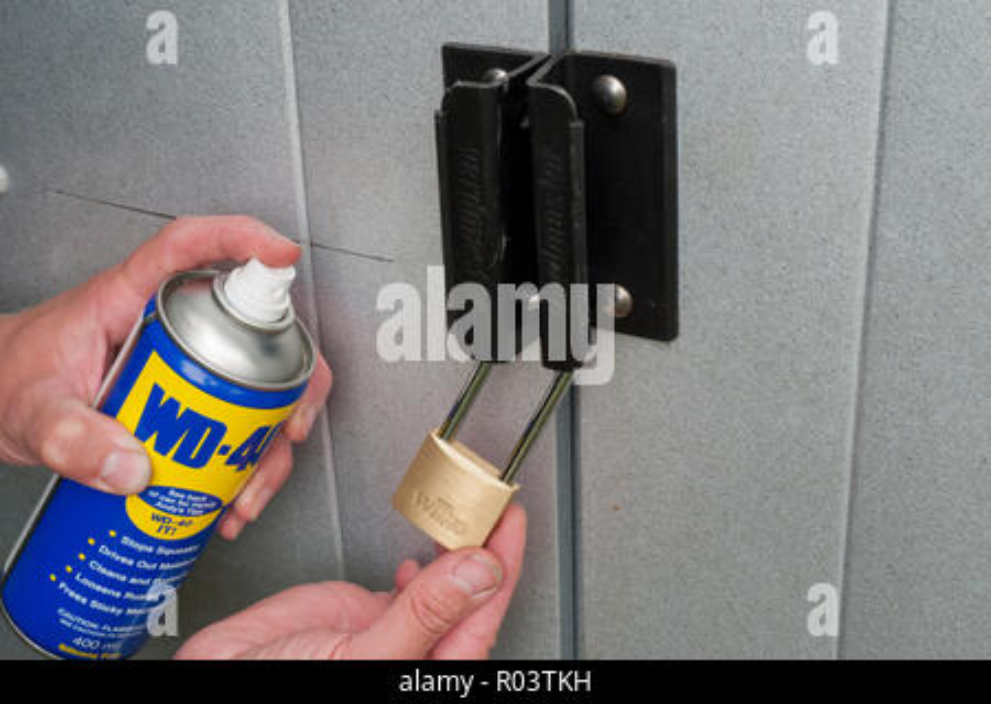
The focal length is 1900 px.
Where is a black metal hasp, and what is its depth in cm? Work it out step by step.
Pixel: (562, 177)
Edge pixels: (465, 45), (670, 339)
Size in the image = √((670 - 465)² + (339 - 45)²) = 358 px
Physical size ≈ 12.6 cm
Depth = focal length · physical size / size in the image = 1900 · 12.6 / 358 = 66.9 cm
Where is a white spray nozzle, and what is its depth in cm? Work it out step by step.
Pixel: (260, 291)
Edge pixels: (225, 284), (291, 302)
Size in the image = √((291 - 225)² + (302 - 284)²) = 68 px
Physical size ≈ 2.6 cm
Depth = focal length · physical size / size in the image = 1900 · 2.6 / 68 = 72.6 cm
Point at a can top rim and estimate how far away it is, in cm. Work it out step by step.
Pixel: (241, 322)
Edge pixels: (157, 293), (309, 377)
Size in the image = √((309 - 157)² + (377 - 293)²) = 174 px
Physical size ≈ 6.7 cm
Depth = focal length · physical size / size in the image = 1900 · 6.7 / 174 = 73.2 cm
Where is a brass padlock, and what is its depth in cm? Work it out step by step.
Pixel: (465, 476)
Edge pixels: (423, 531), (560, 372)
Size in the image = √((560 - 423)² + (531 - 372)²) = 210 px
Physical size ≈ 7.9 cm
Depth = focal length · physical size / size in the image = 1900 · 7.9 / 210 = 71.5 cm
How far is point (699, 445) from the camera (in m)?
0.72
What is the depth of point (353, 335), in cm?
79.3
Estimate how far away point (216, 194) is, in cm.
79.9
